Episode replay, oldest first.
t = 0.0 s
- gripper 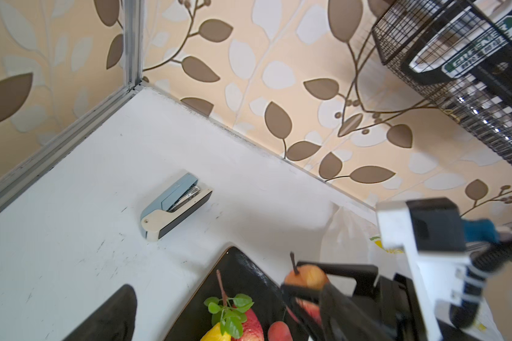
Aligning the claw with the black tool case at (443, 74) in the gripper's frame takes 13 in to the right and 3 in up.
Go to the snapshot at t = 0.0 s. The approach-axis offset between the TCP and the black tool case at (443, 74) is 11 in.
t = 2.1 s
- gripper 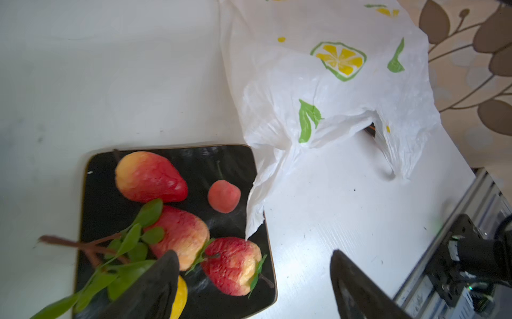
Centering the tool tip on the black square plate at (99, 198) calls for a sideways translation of 7 in to the left.
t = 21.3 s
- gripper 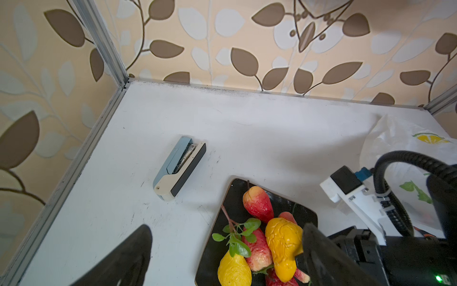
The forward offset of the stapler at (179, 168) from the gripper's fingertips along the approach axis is 9 in.
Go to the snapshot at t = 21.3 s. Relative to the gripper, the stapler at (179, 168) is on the left.
